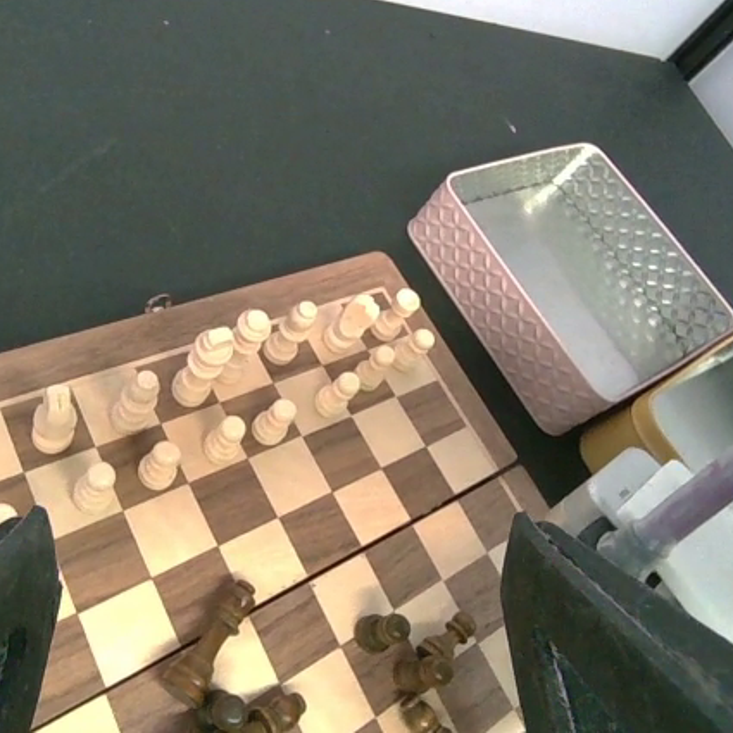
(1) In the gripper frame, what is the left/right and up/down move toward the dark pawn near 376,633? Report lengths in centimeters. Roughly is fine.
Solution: Shift 4 cm right and 16 cm down.
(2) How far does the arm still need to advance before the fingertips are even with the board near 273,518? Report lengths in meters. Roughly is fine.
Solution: Approx. 0.16 m.
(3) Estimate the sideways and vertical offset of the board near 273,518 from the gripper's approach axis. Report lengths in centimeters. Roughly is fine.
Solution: You'd move 1 cm left and 13 cm down.
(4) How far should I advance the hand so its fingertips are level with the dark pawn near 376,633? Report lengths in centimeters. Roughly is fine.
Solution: It's 12 cm.
